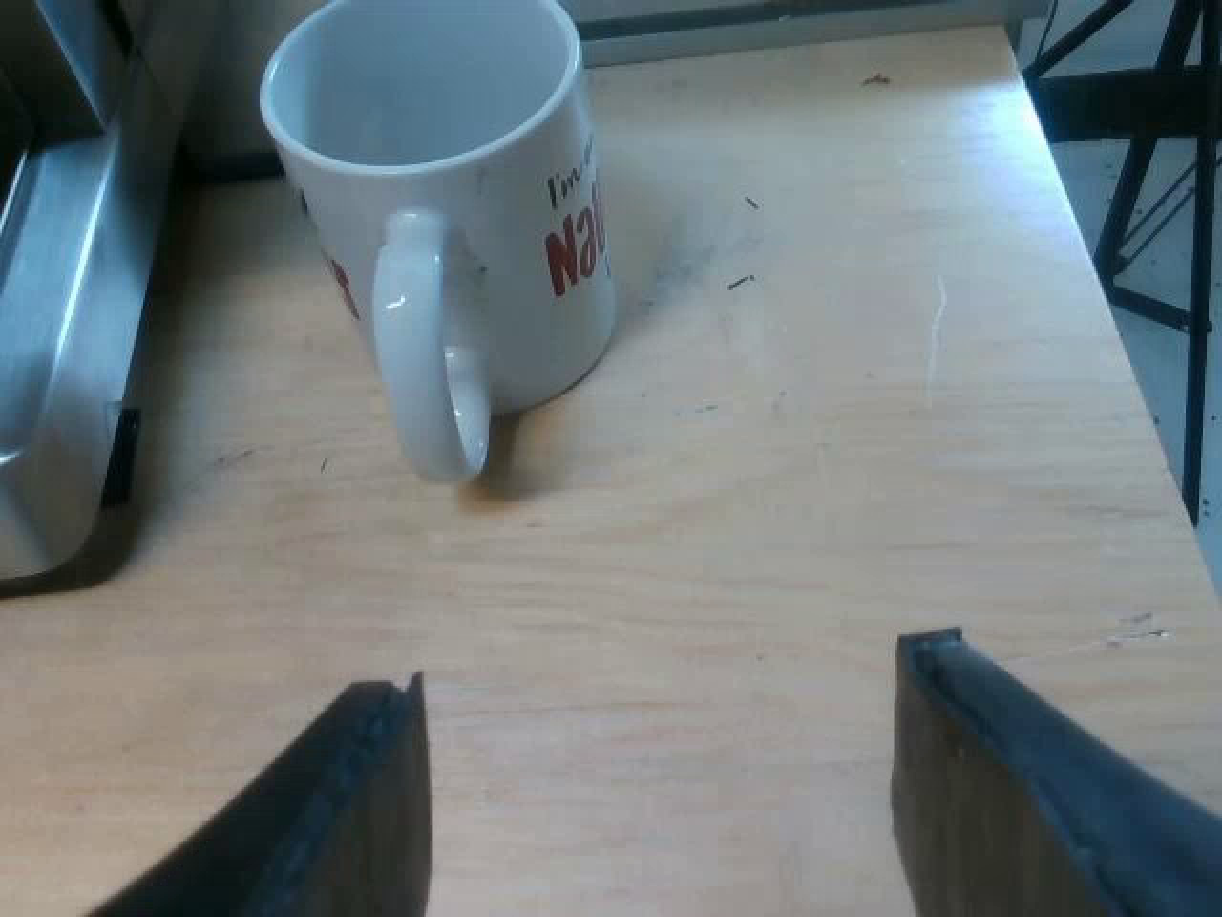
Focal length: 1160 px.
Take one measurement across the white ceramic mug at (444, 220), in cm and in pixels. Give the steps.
Actual size: about 7.5 cm
Endpoints: (332, 268), (594, 157)
Size in pixels = sqrt((594 - 332)^2 + (268 - 157)^2) = 285 px
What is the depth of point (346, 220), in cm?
28.6
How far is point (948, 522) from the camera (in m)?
0.312
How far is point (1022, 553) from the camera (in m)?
0.305
